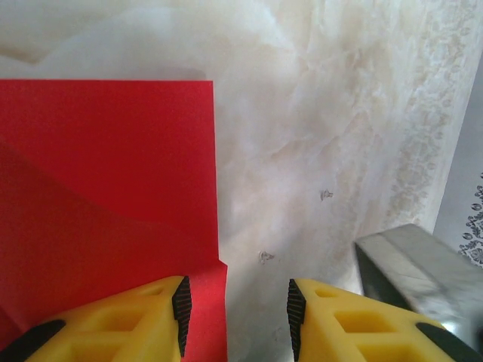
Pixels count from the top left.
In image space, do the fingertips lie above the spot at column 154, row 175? No.
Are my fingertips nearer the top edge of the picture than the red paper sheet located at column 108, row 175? No.
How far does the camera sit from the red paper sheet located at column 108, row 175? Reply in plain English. The camera sees the red paper sheet at a depth of 7.0cm.
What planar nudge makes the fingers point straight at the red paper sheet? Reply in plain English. In the wrist camera view, aligning the jaws with the red paper sheet takes a move of 3.1cm left and 4.3cm up.
